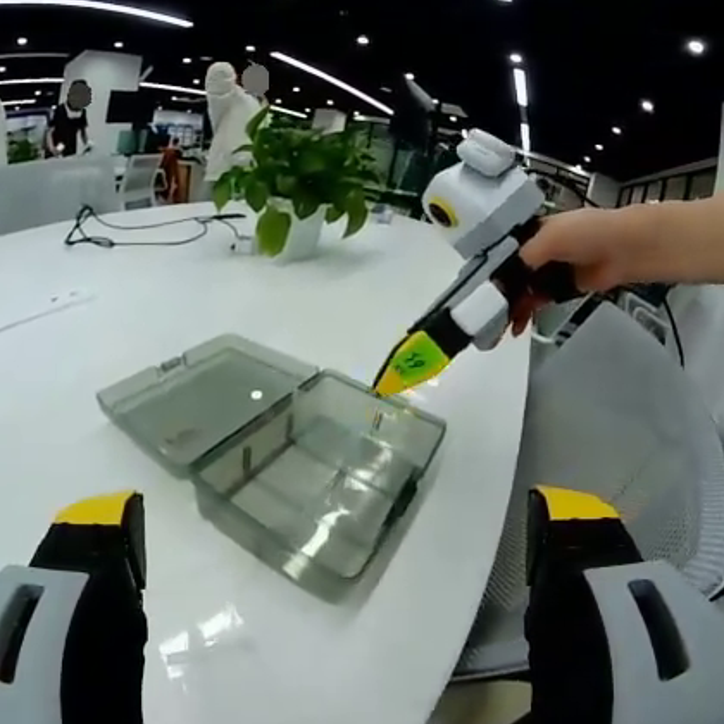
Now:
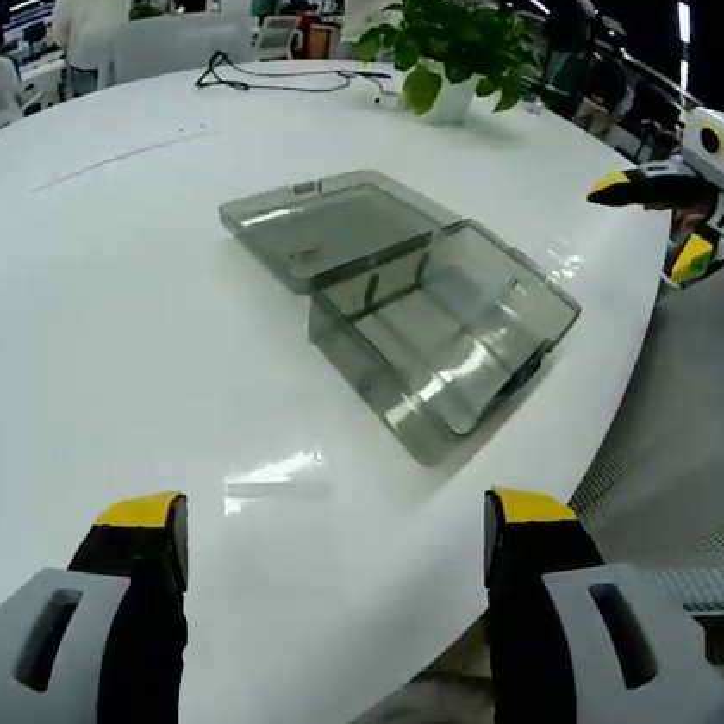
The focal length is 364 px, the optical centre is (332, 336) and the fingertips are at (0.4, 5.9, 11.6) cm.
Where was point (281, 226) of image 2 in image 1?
[156, 407]
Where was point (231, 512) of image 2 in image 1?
[176, 677]
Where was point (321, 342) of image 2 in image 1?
[210, 516]
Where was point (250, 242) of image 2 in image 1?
[129, 428]
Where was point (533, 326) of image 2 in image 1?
[405, 452]
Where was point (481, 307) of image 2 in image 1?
[354, 446]
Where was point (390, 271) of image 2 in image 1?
[260, 438]
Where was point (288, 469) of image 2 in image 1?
[212, 632]
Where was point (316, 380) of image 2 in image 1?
[214, 549]
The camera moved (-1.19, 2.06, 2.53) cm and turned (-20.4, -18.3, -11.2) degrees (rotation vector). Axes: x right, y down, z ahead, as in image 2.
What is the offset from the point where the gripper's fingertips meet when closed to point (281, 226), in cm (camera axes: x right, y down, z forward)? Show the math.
Match in image 1: (156, 407)
Lens distortion: too large to triangulate
Depth ≈ 25.6 cm
Right of the camera ≈ -3.7 cm
Down from the camera ≈ -8.0 cm
From the fingertips = (right, down, depth) − fingertips = (-3.7, -8.0, 25.6) − (0.4, 5.9, 11.6) = (-4.1, -13.9, 14.0) cm
Would the fingertips close on that exact spot? no
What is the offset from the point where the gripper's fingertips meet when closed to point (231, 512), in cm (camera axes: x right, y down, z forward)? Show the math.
Match in image 1: (176, 677)
Lens distortion: too large to triangulate
Depth ≈ 15.4 cm
Right of the camera ≈ -4.8 cm
Down from the camera ≈ 8.4 cm
From the fingertips = (right, down, depth) − fingertips = (-4.8, 8.4, 15.4) − (0.4, 5.9, 11.6) = (-5.2, 2.5, 3.8) cm
Would the fingertips close on that exact spot? no
